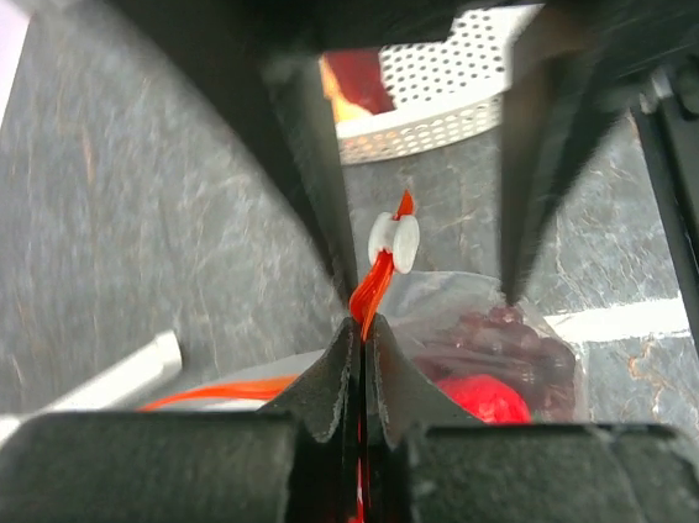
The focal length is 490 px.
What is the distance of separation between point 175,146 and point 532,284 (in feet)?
1.26

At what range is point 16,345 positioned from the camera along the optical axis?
0.49 m

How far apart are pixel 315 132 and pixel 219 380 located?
337mm

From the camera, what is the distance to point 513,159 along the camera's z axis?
129mm

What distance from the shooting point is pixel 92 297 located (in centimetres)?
48.4

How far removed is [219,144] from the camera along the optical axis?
0.50m

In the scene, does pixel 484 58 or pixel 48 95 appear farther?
pixel 48 95

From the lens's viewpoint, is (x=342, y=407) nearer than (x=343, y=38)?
Yes

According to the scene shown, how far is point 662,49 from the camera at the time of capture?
8.0 cm

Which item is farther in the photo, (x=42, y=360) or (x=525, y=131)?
(x=42, y=360)

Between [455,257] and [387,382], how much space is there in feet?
0.96

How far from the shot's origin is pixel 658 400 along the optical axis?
29.9cm

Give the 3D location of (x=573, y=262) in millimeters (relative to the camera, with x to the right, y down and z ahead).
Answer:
(163, 1, 344)

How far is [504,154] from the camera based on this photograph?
0.14 meters

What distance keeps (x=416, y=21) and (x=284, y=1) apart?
0.128 ft

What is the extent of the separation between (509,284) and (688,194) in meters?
0.27

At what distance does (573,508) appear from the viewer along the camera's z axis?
29 millimetres

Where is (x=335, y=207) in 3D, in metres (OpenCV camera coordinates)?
(-0.004, -0.014, 0.128)

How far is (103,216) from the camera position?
517 millimetres

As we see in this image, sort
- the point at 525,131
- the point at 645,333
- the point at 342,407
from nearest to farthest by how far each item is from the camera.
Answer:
the point at 342,407 → the point at 525,131 → the point at 645,333

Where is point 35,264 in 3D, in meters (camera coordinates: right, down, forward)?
(-0.335, 0.003, 0.526)

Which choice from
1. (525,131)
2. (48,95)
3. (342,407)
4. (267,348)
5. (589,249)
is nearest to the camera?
(342,407)

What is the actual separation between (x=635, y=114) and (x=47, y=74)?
680 millimetres
